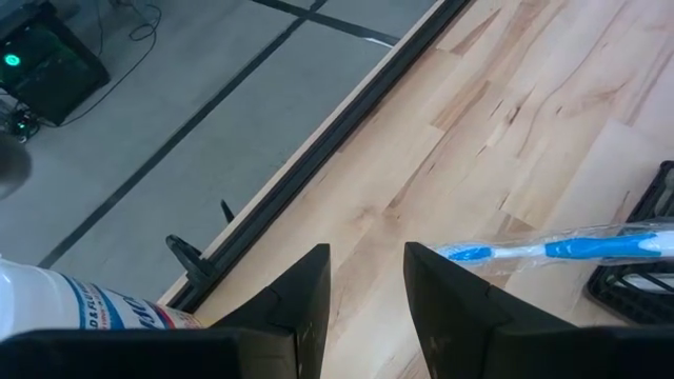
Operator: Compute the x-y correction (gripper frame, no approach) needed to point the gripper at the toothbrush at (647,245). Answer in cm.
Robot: Go 15.9cm to the right and 3.5cm down.
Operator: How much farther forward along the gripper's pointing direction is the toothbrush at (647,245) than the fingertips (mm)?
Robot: Looks like 68mm.
